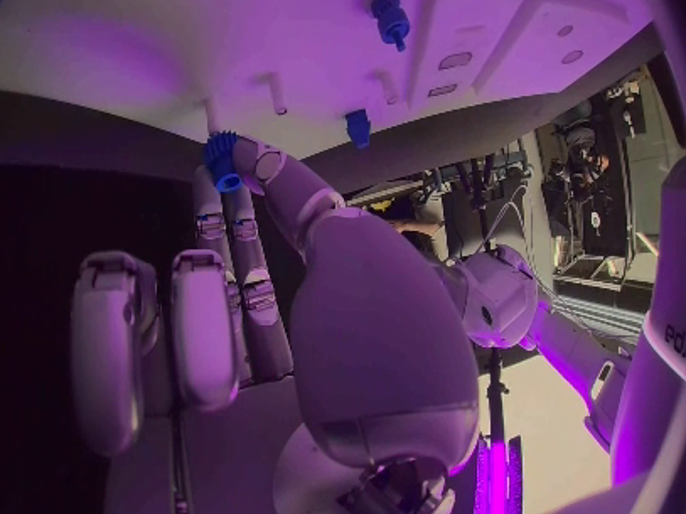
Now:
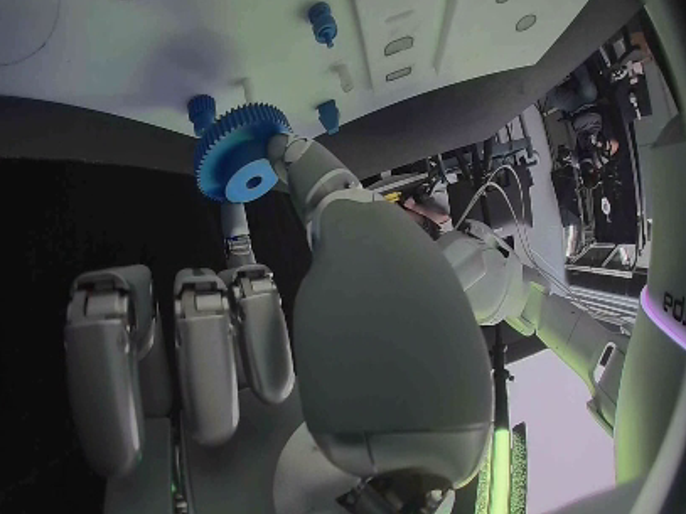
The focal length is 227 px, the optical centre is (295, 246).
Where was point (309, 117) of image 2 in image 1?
[334, 126]
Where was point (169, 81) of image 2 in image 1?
[175, 69]
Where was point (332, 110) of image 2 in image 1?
[363, 120]
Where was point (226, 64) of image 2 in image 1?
[255, 53]
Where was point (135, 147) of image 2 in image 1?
[126, 151]
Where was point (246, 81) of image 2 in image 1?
[275, 78]
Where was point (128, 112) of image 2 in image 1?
[118, 108]
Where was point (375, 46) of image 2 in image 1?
[432, 57]
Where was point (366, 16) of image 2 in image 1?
[438, 21]
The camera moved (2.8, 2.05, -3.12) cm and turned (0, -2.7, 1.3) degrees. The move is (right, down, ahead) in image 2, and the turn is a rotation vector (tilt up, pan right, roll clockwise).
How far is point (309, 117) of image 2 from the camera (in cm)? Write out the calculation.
Match in image 1: (334, 126)
Lens distortion: too large to triangulate
Depth ≈ 22.8 cm
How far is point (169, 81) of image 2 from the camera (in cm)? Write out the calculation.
Match in image 1: (175, 69)
Lens distortion: too large to triangulate
Depth ≈ 12.0 cm
